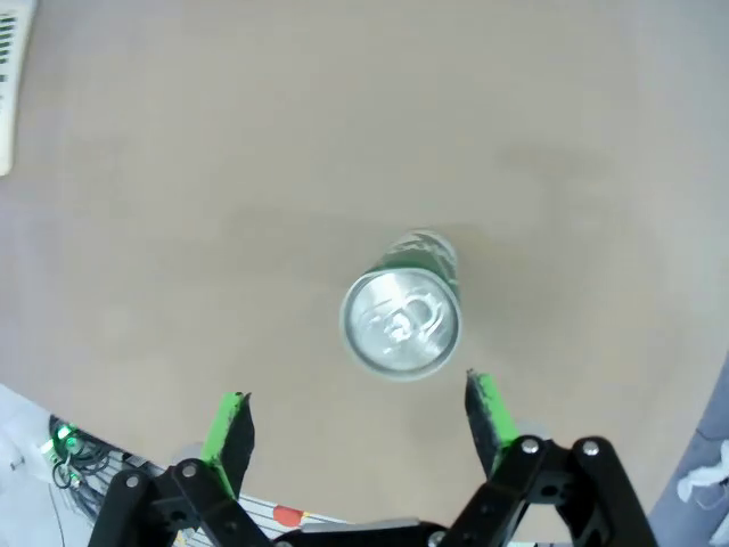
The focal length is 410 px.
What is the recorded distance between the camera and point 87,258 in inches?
14.55

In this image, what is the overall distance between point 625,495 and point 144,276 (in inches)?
15.68

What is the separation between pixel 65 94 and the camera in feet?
1.095

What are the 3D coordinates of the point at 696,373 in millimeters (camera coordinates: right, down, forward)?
(298, 83, 280)

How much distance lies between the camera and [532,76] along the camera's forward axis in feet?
0.848

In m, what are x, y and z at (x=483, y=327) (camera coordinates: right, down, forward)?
(0.091, 0.036, 0.309)

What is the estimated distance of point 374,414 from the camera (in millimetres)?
345

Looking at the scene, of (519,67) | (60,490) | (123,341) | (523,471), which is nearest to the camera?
(523,471)

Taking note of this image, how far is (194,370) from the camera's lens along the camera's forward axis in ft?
1.218

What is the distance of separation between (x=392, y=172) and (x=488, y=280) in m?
0.107

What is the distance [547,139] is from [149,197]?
1.108ft

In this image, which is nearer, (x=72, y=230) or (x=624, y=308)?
(x=624, y=308)

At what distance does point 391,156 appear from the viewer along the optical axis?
0.959 ft

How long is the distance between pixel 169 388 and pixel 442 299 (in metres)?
0.333

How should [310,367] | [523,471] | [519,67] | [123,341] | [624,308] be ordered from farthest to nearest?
[123,341]
[310,367]
[624,308]
[519,67]
[523,471]

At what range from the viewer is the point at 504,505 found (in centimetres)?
8.0

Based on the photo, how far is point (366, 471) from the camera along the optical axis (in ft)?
1.188

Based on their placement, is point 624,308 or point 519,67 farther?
point 624,308

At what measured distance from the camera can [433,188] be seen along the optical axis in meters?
0.292

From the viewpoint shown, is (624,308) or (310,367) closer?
(624,308)

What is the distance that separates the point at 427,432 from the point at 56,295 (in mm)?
439

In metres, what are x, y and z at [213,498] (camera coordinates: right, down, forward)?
(-0.037, 0.053, 0.087)

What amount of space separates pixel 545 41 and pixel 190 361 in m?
0.412
